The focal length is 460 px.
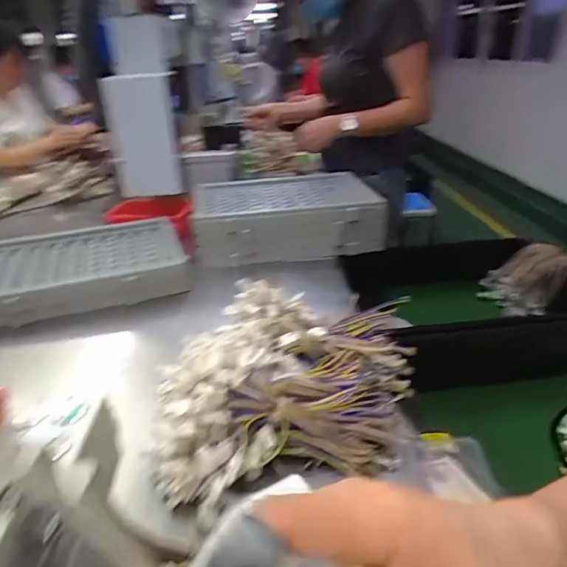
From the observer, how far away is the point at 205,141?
1233 millimetres

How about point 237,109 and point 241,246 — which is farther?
point 237,109

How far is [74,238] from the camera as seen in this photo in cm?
101.9

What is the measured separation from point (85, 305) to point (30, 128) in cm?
165.0

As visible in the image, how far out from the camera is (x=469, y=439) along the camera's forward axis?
81.4 cm

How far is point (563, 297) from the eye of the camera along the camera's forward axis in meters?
1.223

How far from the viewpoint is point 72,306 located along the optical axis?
0.806m

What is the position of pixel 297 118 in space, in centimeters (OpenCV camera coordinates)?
(4.1, -50.1, 140.2)

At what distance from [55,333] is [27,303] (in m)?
0.077

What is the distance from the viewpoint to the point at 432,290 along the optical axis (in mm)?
1382

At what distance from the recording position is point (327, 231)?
961 millimetres

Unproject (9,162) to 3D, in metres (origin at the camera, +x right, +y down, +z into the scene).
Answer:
(-1.198, -0.532, 2.023)

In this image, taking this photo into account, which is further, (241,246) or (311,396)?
(241,246)

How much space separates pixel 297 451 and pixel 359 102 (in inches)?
41.82

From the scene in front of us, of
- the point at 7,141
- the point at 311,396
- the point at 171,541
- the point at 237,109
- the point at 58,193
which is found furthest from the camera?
the point at 7,141

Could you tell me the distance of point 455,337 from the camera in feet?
3.108

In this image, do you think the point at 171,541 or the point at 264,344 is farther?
the point at 264,344

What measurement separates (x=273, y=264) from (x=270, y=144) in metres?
0.693

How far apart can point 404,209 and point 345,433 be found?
4.901ft

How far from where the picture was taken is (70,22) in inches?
46.83

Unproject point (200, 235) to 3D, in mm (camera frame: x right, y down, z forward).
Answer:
(-168, -96, 932)

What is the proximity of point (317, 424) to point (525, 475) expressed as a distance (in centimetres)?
48.3

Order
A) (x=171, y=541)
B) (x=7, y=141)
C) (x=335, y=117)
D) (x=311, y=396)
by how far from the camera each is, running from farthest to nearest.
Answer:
1. (x=7, y=141)
2. (x=335, y=117)
3. (x=311, y=396)
4. (x=171, y=541)
